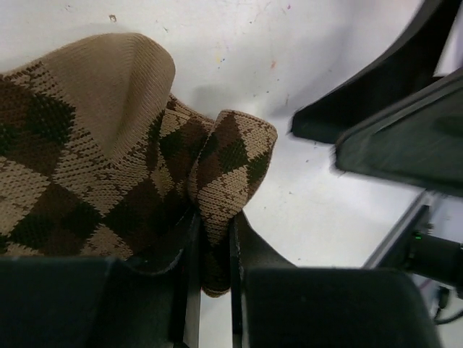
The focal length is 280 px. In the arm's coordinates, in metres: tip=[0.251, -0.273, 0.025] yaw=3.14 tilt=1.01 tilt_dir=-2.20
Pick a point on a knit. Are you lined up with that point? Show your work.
Knit: pixel (218, 181)
Going straight down, the gripper lands at: (208, 206)
Error right in the picture ~ -0.019 m (measured parallel to the ground, though from here the point appears right of the landing spot)
Error up in the picture ~ 0.019 m
Picture right, in the arm's axes = (cos(yaw), sin(yaw)) = (cos(3.14), sin(3.14)) = (-1.000, 0.002)
Picture up, in the arm's axes = (-sin(yaw), cos(yaw)) = (-0.002, -1.000)
Move = error right * picture right + error up * picture up = -0.019 * (-1.000, 0.002) + 0.019 * (-0.002, -1.000) = (0.019, -0.019) m
Target = tip + move = (0.251, -0.273) + (0.019, -0.019) = (0.270, -0.292) m
Length of the move = sqrt(0.019**2 + (-0.019)**2) = 0.027 m
Lined up (within 0.02 m)? 0.027 >= 0.02, so no
